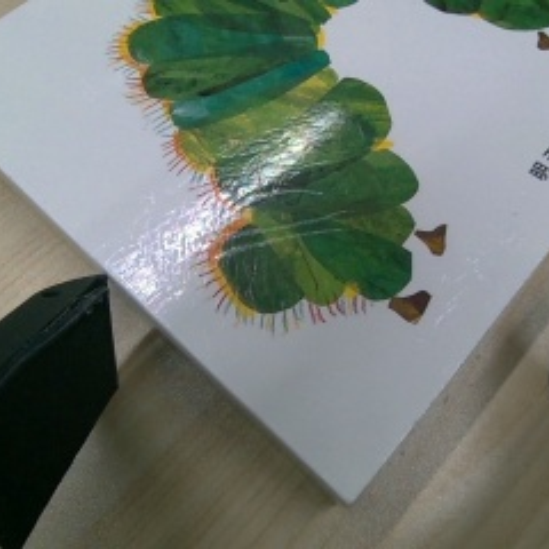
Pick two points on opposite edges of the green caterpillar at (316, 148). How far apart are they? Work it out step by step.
Physical size ≈ 3.8 cm
Endpoints: (213, 190), (389, 119)
Apparent size = √((389 - 213)² + (190 - 119)²) = 190 px
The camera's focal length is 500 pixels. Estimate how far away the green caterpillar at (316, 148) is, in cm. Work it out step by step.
Distance from the camera = focal length × physical size / apparent size = 500 × 3.8 / 190 = 10.0 cm
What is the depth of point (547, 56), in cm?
10.8
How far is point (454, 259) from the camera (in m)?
0.09
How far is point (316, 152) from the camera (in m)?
0.10
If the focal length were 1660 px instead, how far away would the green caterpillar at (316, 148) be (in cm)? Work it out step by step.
Distance from the camera = focal length × physical size / apparent size = 1660 × 3.8 / 190 = 33.2 cm
